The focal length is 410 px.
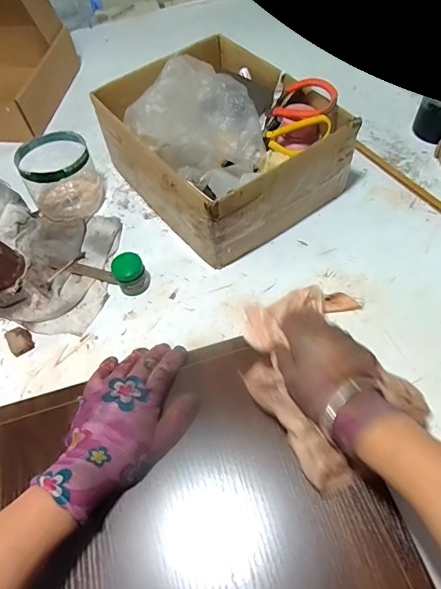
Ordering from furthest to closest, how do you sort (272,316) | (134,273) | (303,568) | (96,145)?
(96,145) > (134,273) > (272,316) > (303,568)

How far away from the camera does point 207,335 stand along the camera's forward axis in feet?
1.656

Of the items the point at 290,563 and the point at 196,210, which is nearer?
the point at 290,563

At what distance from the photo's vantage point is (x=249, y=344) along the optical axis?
44.1cm

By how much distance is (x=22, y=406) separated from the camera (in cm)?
44.7

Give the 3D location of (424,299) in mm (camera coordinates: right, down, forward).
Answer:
(258, 7, 513)

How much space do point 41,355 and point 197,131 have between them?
1.109 feet

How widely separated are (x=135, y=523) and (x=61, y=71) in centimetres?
82.6

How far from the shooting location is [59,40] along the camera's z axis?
78.5cm

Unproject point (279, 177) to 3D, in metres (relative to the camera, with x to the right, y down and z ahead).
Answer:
(0.071, -0.141, 0.489)

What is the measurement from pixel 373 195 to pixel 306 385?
388 mm

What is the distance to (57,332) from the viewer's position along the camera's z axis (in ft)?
1.726

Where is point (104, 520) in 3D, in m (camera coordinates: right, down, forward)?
(-0.104, 0.201, 0.363)

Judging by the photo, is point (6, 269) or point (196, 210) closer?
point (196, 210)

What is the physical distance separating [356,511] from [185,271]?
0.347 m

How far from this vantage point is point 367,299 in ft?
1.698

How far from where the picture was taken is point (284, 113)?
1.862ft

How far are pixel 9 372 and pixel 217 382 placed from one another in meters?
0.265

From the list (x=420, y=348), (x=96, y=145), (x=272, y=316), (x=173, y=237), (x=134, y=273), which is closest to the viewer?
(x=272, y=316)

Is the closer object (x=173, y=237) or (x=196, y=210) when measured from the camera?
(x=196, y=210)

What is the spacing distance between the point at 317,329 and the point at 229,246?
0.194 meters

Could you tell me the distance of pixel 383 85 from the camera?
782 mm

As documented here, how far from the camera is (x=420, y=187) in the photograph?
62.5cm
